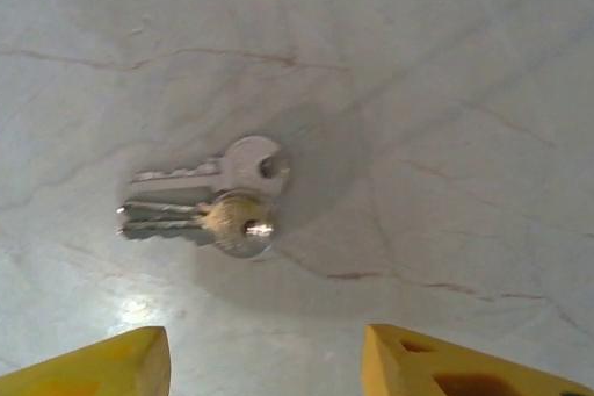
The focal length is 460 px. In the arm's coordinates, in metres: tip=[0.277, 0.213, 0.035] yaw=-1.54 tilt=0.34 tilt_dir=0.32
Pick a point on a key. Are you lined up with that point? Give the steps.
Key: at (214, 207)
Spot straight below the gripper: (273, 304)
Error right in the image ≈ -0.013 m
Error up in the image ≈ 0.025 m
Image right, in the arm's axes = (cos(yaw), sin(yaw)) = (cos(-1.54), sin(-1.54)) = (0.031, -1.000)
Image up, in the arm's axes = (-sin(yaw), cos(yaw)) = (1.000, 0.031)
Move = error right * image right + error up * image up = -0.013 * (0.031, -1.000) + 0.025 * (1.000, 0.031) = (0.025, 0.014) m
Target = tip + move = (0.277, 0.213) + (0.025, 0.014) = (0.302, 0.227) m
Length of the move = sqrt(0.025^2 + 0.014^2) = 0.029 m
Lined up (within 0.02 m)? 0.029 >= 0.02, so no
